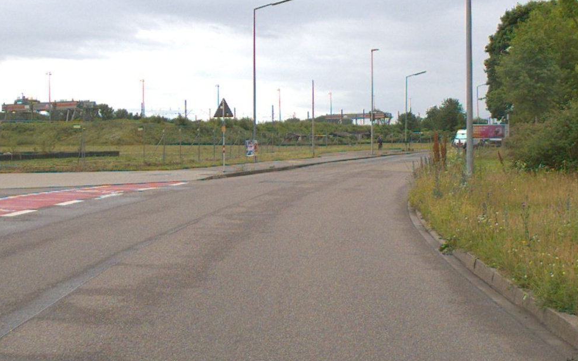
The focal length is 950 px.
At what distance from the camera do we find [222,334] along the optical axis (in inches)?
277

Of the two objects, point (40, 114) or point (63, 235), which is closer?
point (63, 235)

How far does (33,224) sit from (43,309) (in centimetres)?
791

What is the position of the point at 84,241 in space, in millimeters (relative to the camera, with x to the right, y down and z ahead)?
(-2787, 794, 12961)

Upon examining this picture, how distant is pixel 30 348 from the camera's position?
6.47 meters

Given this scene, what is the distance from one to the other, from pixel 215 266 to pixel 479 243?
3120mm

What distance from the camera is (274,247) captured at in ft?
40.6

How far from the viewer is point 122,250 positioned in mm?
11933

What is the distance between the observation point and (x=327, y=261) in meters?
11.2

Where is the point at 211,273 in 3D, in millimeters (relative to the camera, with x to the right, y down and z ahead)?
(-814, 927, 9965)

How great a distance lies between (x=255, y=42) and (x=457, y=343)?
1872 inches

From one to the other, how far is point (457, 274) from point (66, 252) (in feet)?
15.8

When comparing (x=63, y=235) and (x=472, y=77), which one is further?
(x=472, y=77)

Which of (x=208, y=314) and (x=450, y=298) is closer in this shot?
(x=208, y=314)

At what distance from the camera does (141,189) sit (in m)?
24.2

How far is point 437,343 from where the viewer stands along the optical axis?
266 inches

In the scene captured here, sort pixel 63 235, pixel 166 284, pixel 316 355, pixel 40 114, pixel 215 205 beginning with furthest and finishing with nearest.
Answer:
pixel 40 114 > pixel 215 205 > pixel 63 235 > pixel 166 284 > pixel 316 355

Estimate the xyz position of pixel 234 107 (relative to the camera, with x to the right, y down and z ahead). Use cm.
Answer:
(-223, -283, 3850)

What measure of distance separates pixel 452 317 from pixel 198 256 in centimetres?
435

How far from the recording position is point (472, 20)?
21951mm

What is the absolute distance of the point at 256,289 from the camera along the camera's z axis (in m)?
9.06

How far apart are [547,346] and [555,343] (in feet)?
0.51

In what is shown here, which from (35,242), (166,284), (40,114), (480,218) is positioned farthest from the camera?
(40,114)
